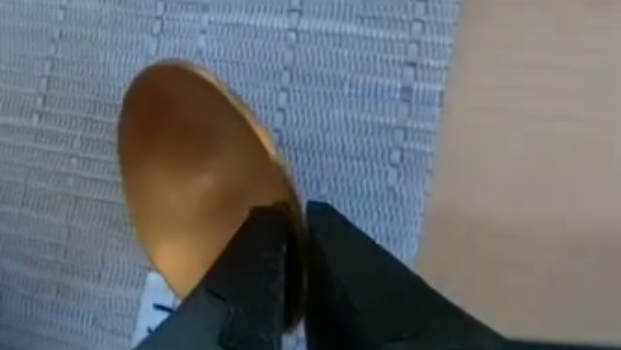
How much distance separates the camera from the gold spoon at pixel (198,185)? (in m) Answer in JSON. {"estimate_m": 0.117}
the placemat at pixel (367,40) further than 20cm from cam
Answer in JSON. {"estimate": false}
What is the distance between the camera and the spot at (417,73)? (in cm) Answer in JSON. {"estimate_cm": 12.5}
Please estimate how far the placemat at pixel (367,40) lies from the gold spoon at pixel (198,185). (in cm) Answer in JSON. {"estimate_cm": 4.6}
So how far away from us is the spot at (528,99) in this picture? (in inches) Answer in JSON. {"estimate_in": 4.9}
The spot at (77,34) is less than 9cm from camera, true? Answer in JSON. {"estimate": false}
